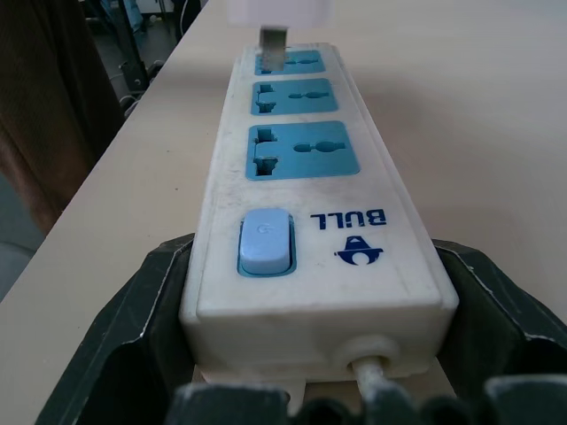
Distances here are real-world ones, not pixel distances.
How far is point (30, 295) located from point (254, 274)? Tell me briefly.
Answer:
Roughly 10 cm in a straight line.
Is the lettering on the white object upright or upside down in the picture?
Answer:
Upside down
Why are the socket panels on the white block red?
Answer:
The socket panels are blue, not red.
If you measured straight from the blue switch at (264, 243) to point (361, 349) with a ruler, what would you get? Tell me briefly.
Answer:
Around 3 cm.
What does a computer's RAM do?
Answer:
Temporarily holds data in use
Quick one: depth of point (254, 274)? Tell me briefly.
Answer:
Looks like 7 cm.
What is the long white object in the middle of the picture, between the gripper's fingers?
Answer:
A power strip
